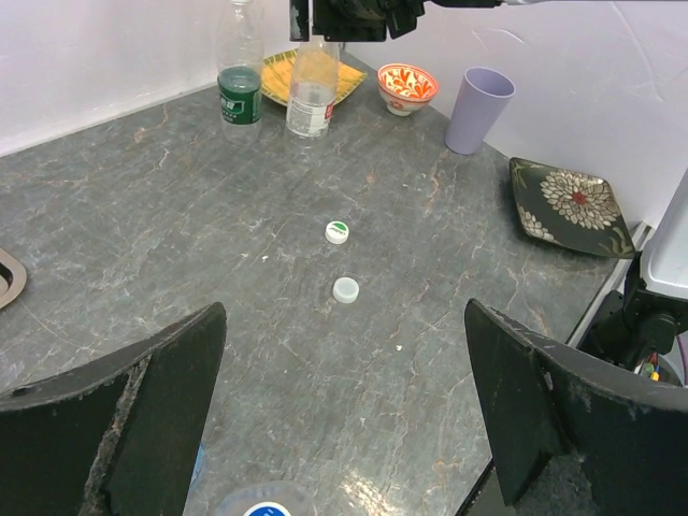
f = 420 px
**Question:** To slide the dark floral plate seen at <570, 210> toward the centre of the photo, which side of it should you push on, right or left?
**Answer:** Right

**Question:** Looking from the camera, on which side of the bottle seen at <240, 42> would you find the white cap seen at <345, 290>, right or left?
**Answer:** Right

**Question:** If you spun the picture half a turn, which of the bottle seen at <240, 42> or the white cap seen at <345, 290> would sit lower in the frame?
**Answer:** The bottle

**Question:** Looking from the bottom of the picture upward, is the white cap seen at <345, 290> seen earlier than the lilac cup?
**Answer:** Yes

**Question:** In a horizontally flipped copy of this photo, which side would the bottle seen at <240, 42> be on compared with the lilac cup, right or left?
**Answer:** Right

